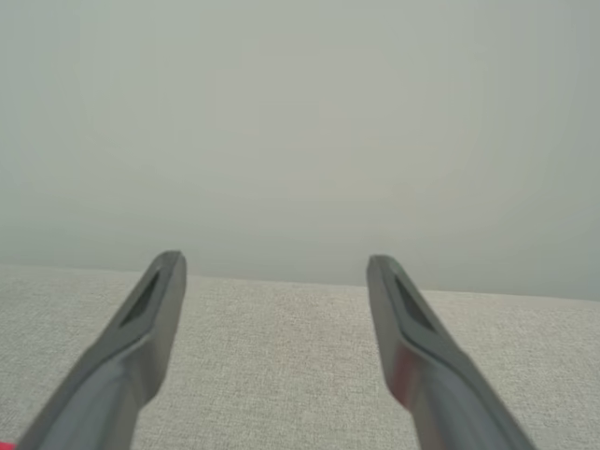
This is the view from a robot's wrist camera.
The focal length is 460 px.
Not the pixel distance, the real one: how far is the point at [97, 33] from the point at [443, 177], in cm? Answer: Approximately 52.0 centimeters.
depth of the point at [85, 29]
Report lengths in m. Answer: Approximately 0.615 meters.
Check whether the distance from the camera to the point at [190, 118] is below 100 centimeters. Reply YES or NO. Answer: YES.
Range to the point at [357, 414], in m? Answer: Approximately 0.312 meters.
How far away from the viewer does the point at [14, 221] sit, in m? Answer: Approximately 0.772 meters.
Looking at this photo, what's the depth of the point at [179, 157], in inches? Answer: Approximately 26.6 inches.
